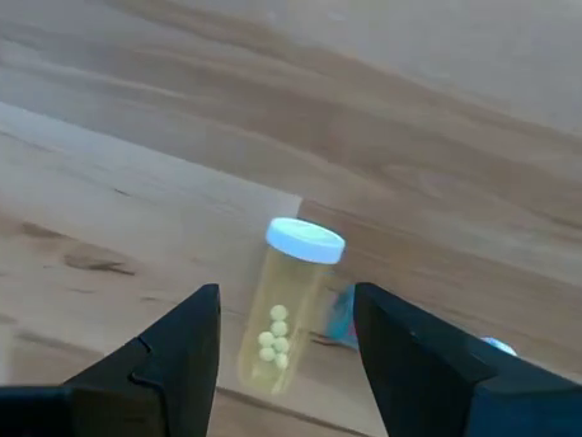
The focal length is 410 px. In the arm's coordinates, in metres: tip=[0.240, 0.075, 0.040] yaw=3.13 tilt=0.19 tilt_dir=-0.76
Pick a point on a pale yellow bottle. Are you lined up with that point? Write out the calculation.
Pale yellow bottle: pixel (306, 247)
Going straight down, the gripper lands at: (300, 254)
Gap right in the image ~ 0.002 m
Gap up in the image ~ 0.003 m
Image right, in the arm's axes = (cos(yaw), sin(yaw)) = (cos(3.13), sin(3.13)) = (-1.000, 0.012)
Image up, in the arm's axes = (-sin(yaw), cos(yaw)) = (-0.012, -1.000)
Move = gap right * image right + gap up * image up = 0.002 * (-1.000, 0.012) + 0.003 * (-0.012, -1.000) = (-0.002, -0.003) m
Goal = tip + move = (0.240, 0.075) + (-0.002, -0.003) = (0.238, 0.072) m
Length of the move = sqrt((-0.002)**2 + (-0.003)**2) = 0.004 m
Lined up (within 0.02 m)? 0.004 < 0.02, so yes
